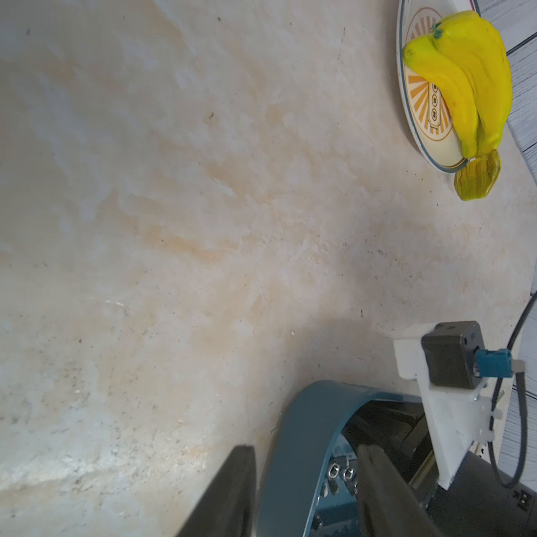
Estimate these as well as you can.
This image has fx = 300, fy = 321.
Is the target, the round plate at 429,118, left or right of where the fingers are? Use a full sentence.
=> To line up with the round plate at 429,118, the gripper must shift right.
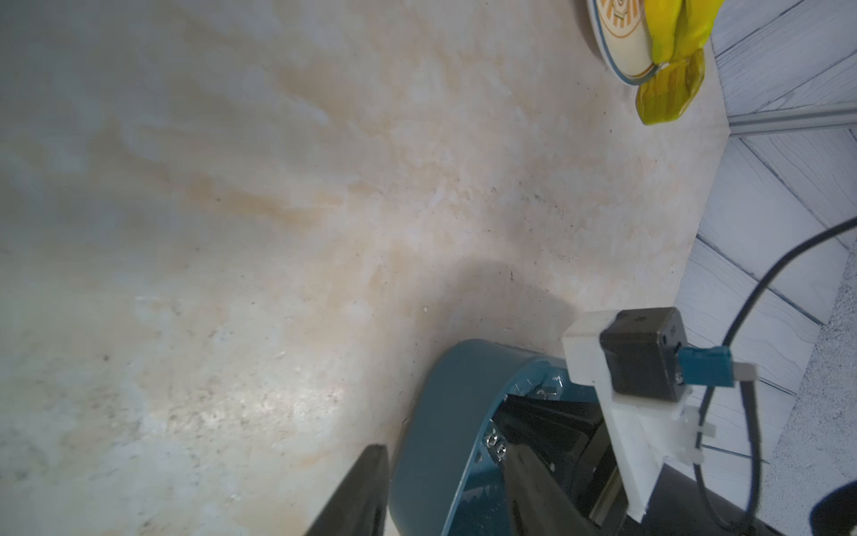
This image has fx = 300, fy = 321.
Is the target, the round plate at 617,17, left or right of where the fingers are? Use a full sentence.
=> To line up with the round plate at 617,17, the gripper must shift right.
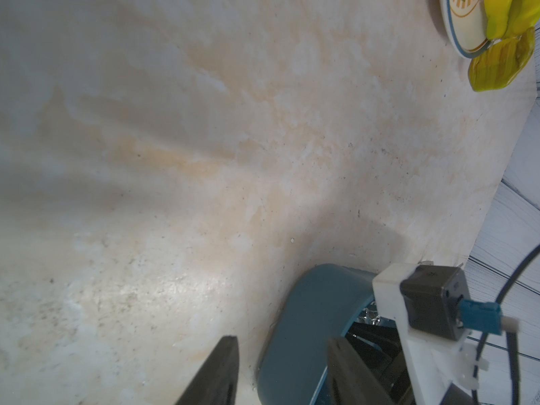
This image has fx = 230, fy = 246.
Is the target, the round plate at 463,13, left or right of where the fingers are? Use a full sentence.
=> To line up with the round plate at 463,13, the gripper must shift right.
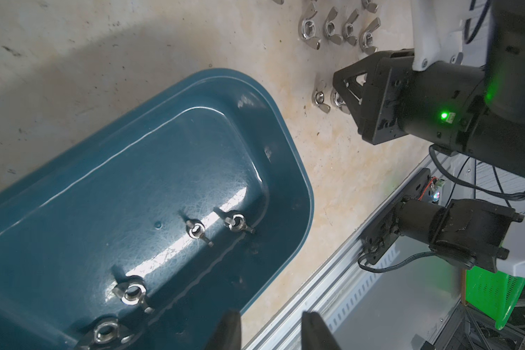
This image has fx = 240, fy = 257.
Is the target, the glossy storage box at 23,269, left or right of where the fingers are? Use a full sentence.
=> To line up with the glossy storage box at 23,269, the gripper must shift left.
